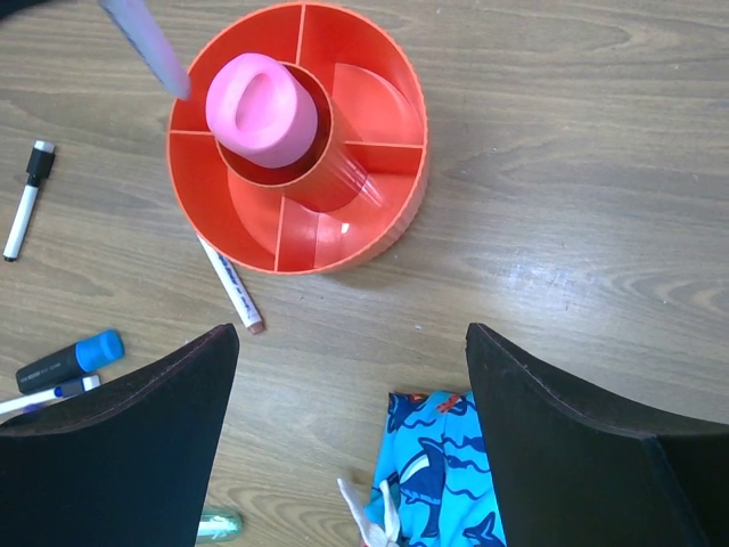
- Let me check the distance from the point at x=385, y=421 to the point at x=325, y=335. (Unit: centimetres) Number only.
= 7.6
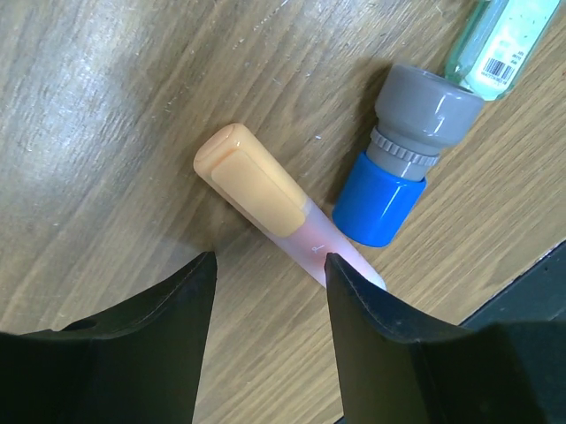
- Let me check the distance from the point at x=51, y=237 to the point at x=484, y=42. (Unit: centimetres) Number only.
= 17.4
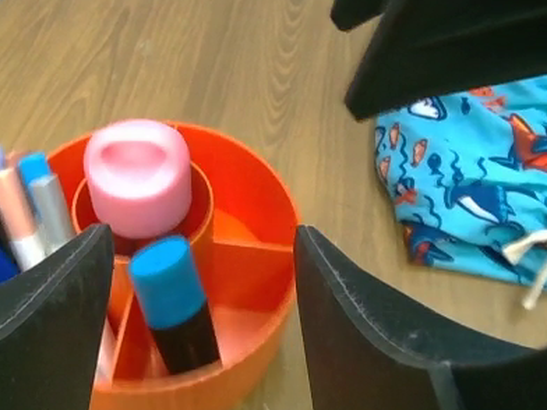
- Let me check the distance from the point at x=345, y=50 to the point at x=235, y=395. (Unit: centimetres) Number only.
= 34.8
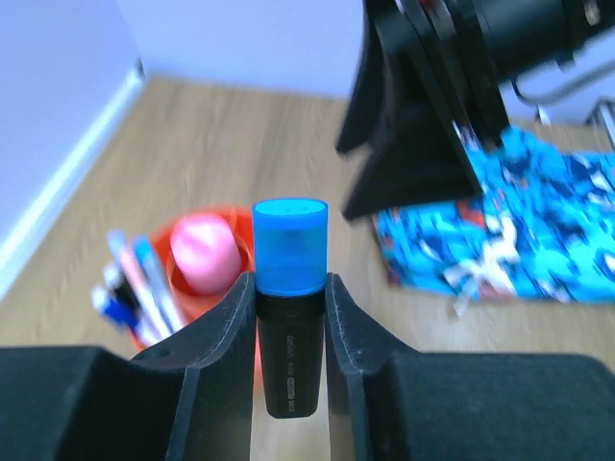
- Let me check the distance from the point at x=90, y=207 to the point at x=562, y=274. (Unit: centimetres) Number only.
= 55.0
